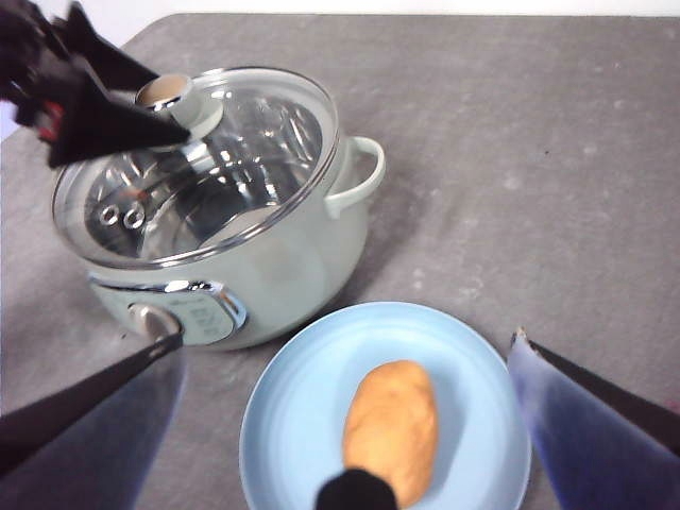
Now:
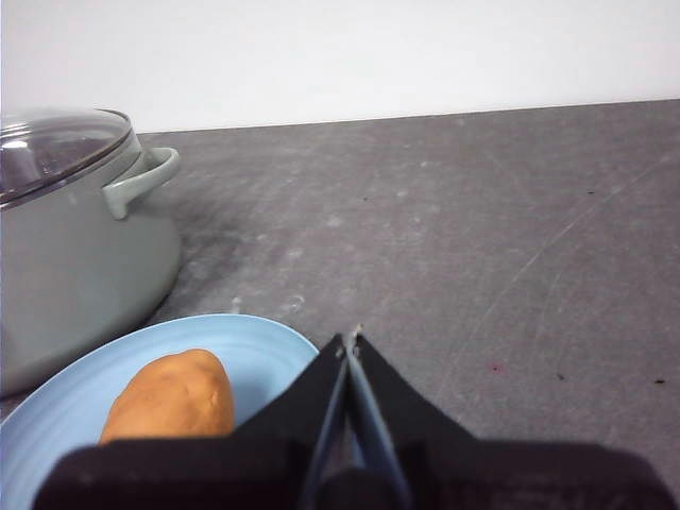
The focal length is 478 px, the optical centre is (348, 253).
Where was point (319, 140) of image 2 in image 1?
[491, 46]
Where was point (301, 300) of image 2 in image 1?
[479, 284]
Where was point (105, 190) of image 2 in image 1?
[326, 200]
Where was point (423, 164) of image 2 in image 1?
[617, 103]
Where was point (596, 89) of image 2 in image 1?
out of view
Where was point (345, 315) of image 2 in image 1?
[525, 312]
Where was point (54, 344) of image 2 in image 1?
[285, 320]
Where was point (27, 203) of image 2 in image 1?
[271, 225]
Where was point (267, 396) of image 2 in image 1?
[457, 389]
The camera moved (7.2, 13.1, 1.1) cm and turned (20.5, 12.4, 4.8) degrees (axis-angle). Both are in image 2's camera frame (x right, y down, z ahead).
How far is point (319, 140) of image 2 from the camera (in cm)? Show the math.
Match in image 1: (491, 46)
Lens distortion: small
Without the rotation = (491, 46) rotated by (-20.5, -12.4, -4.8) degrees = (367, 227)
Disparity in y = 227 - 140 = 87 px
Pixels from centre = 227 - 253 = -26 px
Depth = (focal length * move down - pixels from centre * move ahead) / disparity = (478 * 13.1 - (-26) * 1.1) / 87 = (6261.8 - (-28.6)) / 87 = 6290.4 / 87 = 72.3 cm
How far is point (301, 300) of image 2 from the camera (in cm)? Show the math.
Match in image 1: (479, 284)
Lens distortion: small
Without the rotation = (479, 284) rotated by (-20.5, -12.4, -4.8) degrees = (388, 456)
Disparity in y = 456 - 300 = 156 px
Pixels from centre = 456 - 253 = 203 px
Depth = (focal length * move down - pixels from centre * move ahead) / disparity = (478 * 13.1 - 203 * 1.1) / 156 = (6261.8 - 223.3) / 156 = 6038.5 / 156 = 38.7 cm
